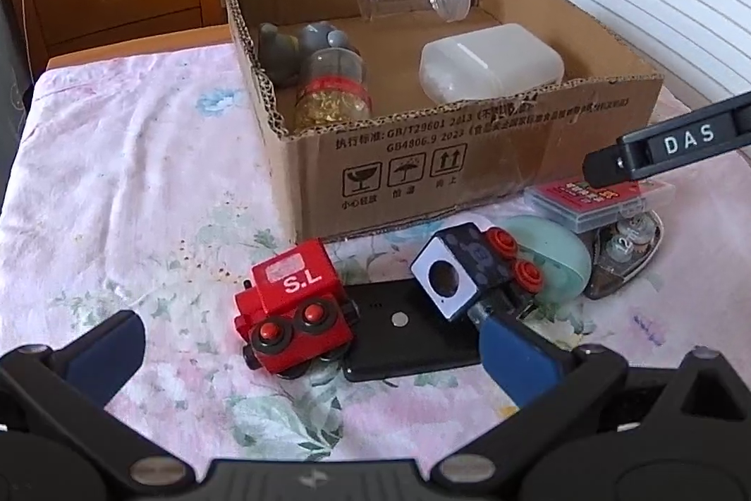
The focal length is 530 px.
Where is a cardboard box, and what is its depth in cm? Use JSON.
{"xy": [418, 161], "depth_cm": 26.3}
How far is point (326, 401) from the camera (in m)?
0.222
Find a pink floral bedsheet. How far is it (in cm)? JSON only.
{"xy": [136, 193], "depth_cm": 31.8}
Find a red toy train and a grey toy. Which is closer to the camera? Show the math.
Red toy train: pixel (297, 315), depth: about 22.1 cm
Grey toy: pixel (281, 50), depth: about 34.2 cm
Comparison: 22.1 < 34.2
Closer to the camera: red toy train
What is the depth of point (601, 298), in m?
0.254
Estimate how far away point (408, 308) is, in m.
0.246
